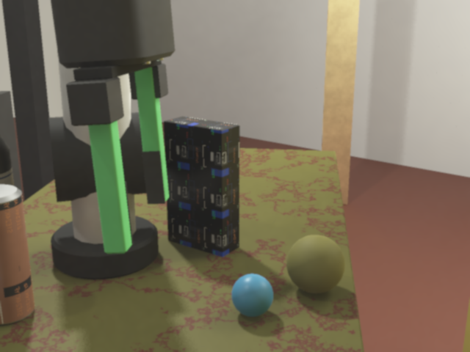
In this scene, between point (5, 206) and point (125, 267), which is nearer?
point (5, 206)

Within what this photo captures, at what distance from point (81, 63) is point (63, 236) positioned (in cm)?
43.5

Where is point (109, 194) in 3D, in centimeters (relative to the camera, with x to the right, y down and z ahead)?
(-7.0, 1.0, 33.0)

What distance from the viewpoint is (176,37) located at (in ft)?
15.440

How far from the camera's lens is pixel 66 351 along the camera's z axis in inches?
21.56

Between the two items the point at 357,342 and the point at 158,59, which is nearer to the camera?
the point at 158,59

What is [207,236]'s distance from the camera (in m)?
0.747

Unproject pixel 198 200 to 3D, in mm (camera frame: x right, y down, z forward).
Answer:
(-46, 31, 741)

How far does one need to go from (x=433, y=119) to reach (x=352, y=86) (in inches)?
37.19

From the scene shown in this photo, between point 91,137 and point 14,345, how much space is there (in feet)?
1.060

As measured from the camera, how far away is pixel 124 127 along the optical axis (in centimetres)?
66.8

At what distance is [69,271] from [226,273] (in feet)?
0.600

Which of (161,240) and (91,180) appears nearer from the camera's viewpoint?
(91,180)

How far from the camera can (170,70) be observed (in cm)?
483.1

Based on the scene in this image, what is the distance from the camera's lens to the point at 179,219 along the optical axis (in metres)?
0.769

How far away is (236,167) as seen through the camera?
731mm

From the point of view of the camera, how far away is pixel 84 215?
2.261ft
